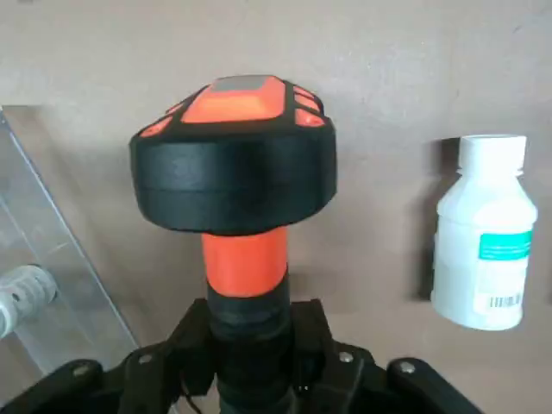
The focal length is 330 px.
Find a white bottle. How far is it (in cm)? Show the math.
Position in the image: (487, 215)
Edges: (479, 328), (492, 135)
Span in pixels = √((492 − 479)² + (328 − 135)²) = 193 px
Real span ≈ 10.0 cm
Depth = focal length × real span ÷ span in pixels = 330 × 10.0 ÷ 193 = 17.1 cm
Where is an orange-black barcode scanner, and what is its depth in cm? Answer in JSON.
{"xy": [235, 166], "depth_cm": 7.5}
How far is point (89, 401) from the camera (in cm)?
9.2
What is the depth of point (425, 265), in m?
0.211
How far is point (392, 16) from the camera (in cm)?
17.5
